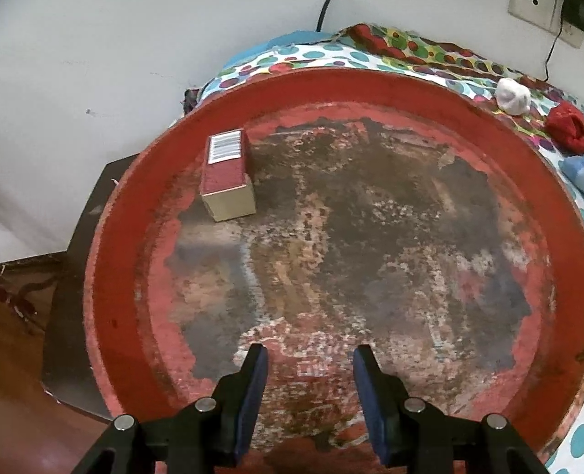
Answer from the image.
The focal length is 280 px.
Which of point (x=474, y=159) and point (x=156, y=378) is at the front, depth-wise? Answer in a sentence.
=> Looking at point (x=474, y=159) and point (x=156, y=378), the camera sits closer to point (x=156, y=378).
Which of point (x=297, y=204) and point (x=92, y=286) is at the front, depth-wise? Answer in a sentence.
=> Looking at point (x=297, y=204) and point (x=92, y=286), the camera sits closer to point (x=92, y=286).
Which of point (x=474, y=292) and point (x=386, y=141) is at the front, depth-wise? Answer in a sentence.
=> Looking at point (x=474, y=292) and point (x=386, y=141), the camera sits closer to point (x=474, y=292).
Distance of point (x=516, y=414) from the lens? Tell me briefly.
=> The depth at point (x=516, y=414) is 0.089 m.
